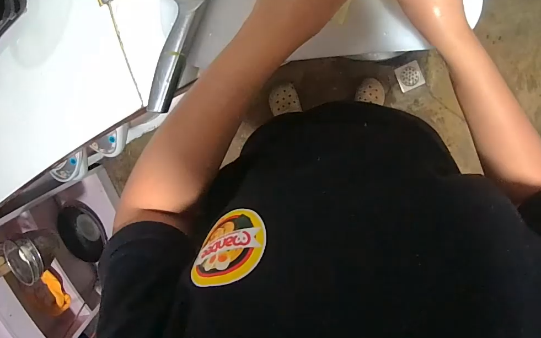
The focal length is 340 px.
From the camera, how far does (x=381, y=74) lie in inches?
46.92

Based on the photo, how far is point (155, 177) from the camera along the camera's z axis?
0.29m

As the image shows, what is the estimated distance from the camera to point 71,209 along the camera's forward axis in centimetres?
140.7

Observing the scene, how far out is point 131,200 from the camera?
0.969 ft

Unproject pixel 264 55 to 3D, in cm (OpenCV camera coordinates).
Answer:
(-0.6, -9.0, 26.4)

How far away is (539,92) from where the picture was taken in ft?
3.63

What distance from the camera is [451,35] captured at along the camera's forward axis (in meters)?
0.24

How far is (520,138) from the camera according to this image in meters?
0.25

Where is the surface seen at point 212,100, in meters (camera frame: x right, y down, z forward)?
(-0.048, -0.055, 0.274)

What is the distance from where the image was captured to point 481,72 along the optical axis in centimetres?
24.7

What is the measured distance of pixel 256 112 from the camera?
127.3 cm

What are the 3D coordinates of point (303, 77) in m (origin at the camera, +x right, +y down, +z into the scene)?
(0.120, -0.341, 1.245)
